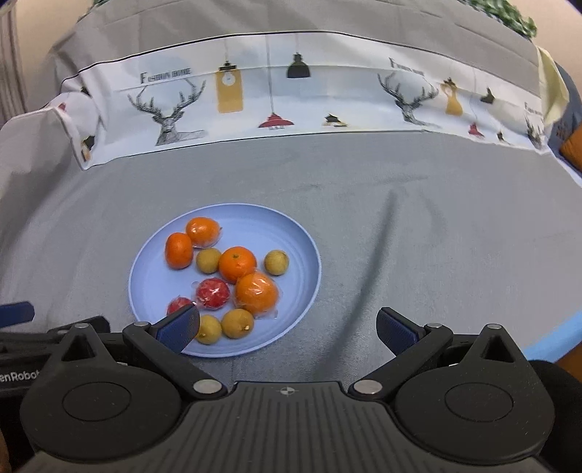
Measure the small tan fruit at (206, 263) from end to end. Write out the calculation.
Physical size ≈ 2.7 cm
Edge pixels: (204, 273), (210, 247)
Size in pixels = √((210 - 204)² + (273 - 247)²) = 27 px
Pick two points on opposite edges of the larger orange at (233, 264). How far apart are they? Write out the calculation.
Physical size ≈ 3.8 cm
Edge pixels: (220, 273), (252, 252)
Size in pixels = √((252 - 220)² + (273 - 252)²) = 38 px
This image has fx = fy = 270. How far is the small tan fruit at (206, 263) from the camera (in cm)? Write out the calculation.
Distance from the camera = focal length · physical size / size in pixels = 270 · 2.7 / 27 = 27.0 cm
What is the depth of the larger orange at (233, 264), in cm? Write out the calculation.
Distance from the camera = focal length · physical size / size in pixels = 270 · 3.8 / 38 = 27.0 cm
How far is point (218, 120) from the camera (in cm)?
58.3
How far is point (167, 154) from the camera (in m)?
0.496
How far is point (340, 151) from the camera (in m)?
0.489
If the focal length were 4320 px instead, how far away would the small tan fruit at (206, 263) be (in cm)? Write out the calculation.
Distance from the camera = focal length · physical size / size in pixels = 4320 · 2.7 / 27 = 432.0 cm
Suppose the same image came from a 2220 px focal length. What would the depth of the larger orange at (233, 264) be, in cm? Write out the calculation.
Distance from the camera = focal length · physical size / size in pixels = 2220 · 3.8 / 38 = 222.0 cm
